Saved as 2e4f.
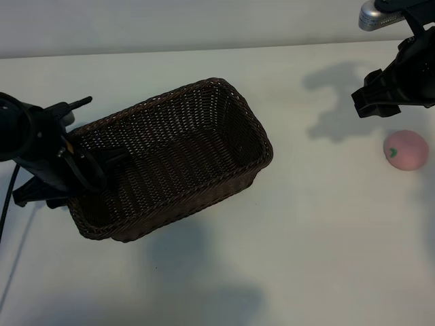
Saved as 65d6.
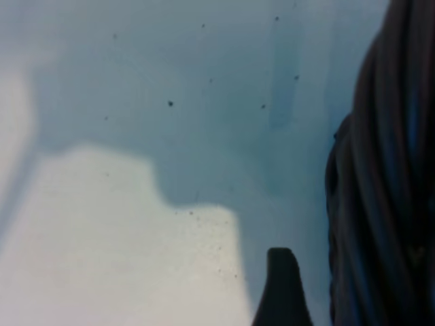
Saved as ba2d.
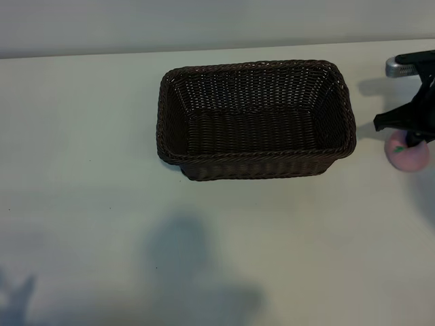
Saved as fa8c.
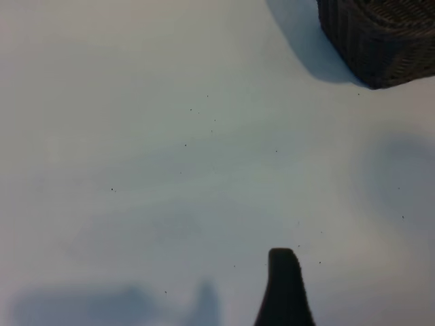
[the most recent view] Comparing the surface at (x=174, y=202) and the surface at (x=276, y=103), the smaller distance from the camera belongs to the surface at (x=174, y=202).
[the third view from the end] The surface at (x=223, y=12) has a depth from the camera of 16.1 cm.
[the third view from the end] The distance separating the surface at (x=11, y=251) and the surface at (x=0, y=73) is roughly 8.6 cm.
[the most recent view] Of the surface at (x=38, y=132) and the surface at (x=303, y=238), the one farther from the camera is the surface at (x=38, y=132).
